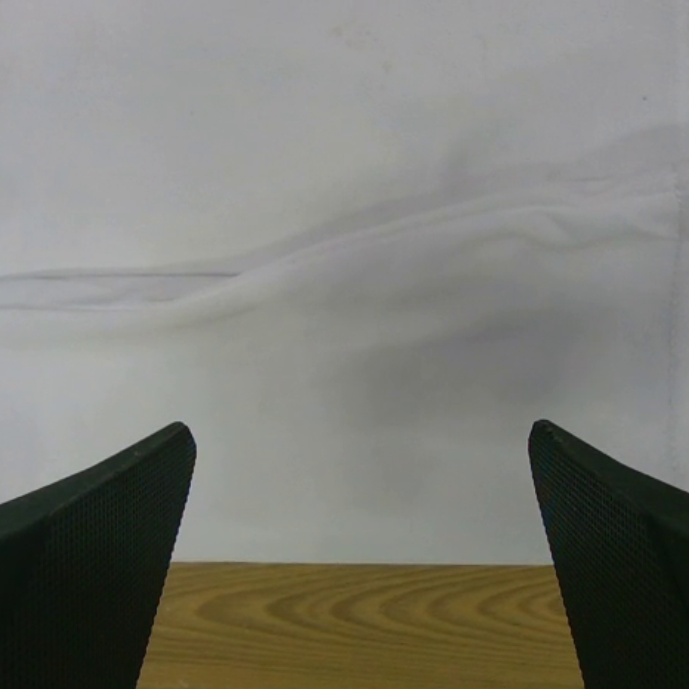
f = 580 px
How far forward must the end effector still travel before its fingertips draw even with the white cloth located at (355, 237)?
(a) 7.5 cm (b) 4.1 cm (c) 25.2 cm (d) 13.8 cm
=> (a) 7.5 cm
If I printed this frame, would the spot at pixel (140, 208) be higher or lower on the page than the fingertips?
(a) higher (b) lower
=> (a) higher
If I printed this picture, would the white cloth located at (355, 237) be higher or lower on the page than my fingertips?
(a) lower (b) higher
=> (b) higher
